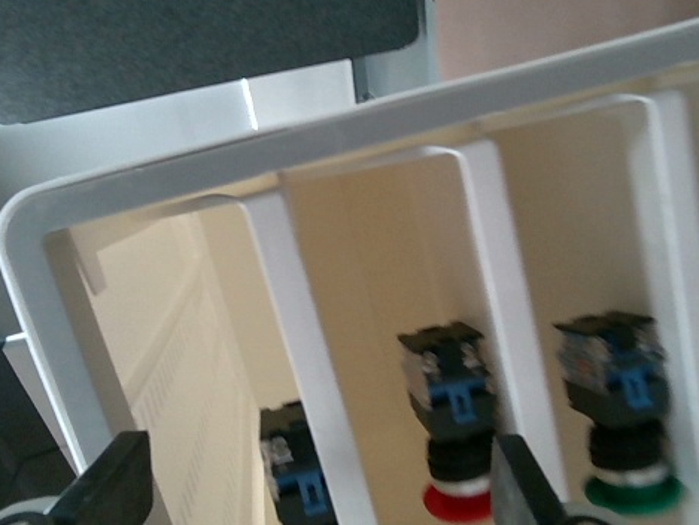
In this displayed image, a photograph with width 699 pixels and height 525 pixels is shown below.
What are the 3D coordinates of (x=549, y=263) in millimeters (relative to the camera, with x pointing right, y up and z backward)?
(86, 0, -247)

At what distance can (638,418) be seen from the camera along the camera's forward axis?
22.7cm

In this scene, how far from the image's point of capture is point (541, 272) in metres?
0.247

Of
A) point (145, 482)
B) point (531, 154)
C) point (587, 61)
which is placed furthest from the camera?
point (531, 154)

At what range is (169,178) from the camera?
154 mm

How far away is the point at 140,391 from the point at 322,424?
0.067 metres

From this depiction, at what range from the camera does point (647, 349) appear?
0.227 metres

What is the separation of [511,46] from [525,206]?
0.279 metres

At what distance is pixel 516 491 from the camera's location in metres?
0.129

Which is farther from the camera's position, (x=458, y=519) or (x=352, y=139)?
(x=458, y=519)

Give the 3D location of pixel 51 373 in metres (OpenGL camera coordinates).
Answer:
(-0.081, -0.030, -0.159)

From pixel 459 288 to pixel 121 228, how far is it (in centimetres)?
12.6

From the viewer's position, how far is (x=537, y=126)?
0.728ft

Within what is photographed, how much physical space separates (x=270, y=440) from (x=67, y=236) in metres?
0.104

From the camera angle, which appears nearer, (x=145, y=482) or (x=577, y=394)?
(x=145, y=482)

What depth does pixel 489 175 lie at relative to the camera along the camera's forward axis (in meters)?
0.177

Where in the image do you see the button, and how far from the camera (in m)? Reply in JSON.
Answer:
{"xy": [301, 481], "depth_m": 0.215}

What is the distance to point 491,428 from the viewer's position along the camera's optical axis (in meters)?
0.240
